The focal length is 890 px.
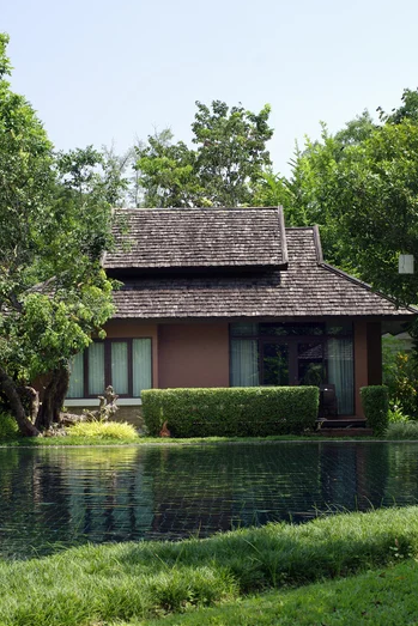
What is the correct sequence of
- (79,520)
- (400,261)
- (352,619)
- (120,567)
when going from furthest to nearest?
(400,261) → (79,520) → (120,567) → (352,619)

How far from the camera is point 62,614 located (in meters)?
5.90

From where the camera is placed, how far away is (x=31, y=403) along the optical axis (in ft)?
82.2

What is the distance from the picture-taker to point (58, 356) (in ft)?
74.2

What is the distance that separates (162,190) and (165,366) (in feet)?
97.7

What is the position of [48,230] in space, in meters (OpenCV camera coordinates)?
(-4.32, -2.22, 23.97)

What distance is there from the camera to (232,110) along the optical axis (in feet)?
188

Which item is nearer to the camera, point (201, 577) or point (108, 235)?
point (201, 577)

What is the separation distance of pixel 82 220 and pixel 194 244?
5804 mm

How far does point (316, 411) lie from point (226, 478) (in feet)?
32.4

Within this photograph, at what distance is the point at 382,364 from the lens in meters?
30.6

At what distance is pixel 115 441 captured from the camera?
23049 mm

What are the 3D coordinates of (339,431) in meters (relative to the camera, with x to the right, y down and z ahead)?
(3.70, 3.36, 25.13)

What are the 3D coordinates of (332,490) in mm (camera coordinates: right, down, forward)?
(1840, 2644, 13230)

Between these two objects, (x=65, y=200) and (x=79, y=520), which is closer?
(x=79, y=520)

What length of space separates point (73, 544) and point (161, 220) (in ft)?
73.8

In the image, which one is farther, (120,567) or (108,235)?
(108,235)

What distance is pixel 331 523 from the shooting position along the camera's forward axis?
9.20 metres

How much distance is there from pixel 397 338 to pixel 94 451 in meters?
17.4

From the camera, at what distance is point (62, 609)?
5.96 meters

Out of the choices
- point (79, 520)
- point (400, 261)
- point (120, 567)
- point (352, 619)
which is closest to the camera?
point (352, 619)

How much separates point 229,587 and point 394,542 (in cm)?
202

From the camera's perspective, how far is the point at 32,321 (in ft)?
73.0
